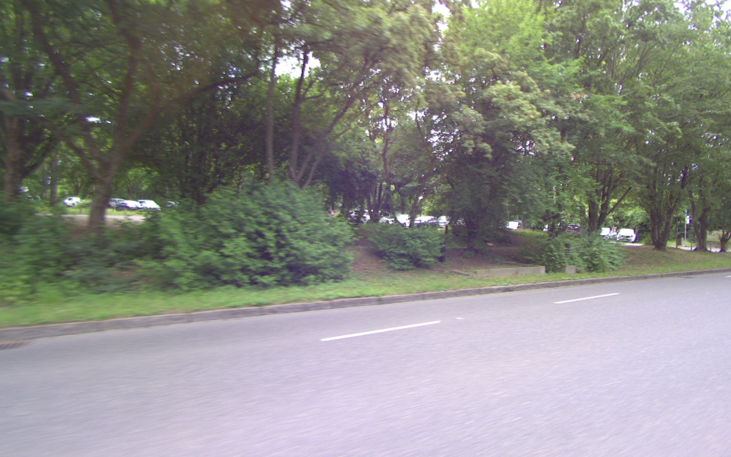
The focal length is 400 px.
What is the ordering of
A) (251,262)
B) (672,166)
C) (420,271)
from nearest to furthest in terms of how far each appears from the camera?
(251,262)
(420,271)
(672,166)

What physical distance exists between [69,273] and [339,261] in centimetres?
606

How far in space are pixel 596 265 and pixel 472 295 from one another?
826 cm

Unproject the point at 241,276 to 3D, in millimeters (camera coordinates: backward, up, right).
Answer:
(-9199, -1074, -2845)

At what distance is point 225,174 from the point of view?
17385 millimetres

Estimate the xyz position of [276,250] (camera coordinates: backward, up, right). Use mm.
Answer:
(-9816, -530, -2178)

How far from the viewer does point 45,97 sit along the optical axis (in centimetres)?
773

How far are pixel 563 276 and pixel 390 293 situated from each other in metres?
6.43

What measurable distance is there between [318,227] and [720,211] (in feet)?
107

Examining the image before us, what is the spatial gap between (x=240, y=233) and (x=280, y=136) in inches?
280

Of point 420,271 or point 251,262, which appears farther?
point 420,271

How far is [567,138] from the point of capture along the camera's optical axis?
545 inches

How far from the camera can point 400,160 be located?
52.2 feet

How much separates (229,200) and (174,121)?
6475mm

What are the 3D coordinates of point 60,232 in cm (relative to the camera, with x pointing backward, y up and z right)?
(-912, -8, -695)

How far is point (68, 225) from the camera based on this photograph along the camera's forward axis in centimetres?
915

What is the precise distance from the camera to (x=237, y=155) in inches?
671

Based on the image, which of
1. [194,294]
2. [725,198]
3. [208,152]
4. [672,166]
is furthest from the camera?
[725,198]

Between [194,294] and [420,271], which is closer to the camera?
[194,294]

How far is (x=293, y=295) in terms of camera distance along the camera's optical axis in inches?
315

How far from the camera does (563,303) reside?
326 inches

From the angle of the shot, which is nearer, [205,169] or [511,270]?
[511,270]

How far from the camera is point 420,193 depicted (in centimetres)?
1580
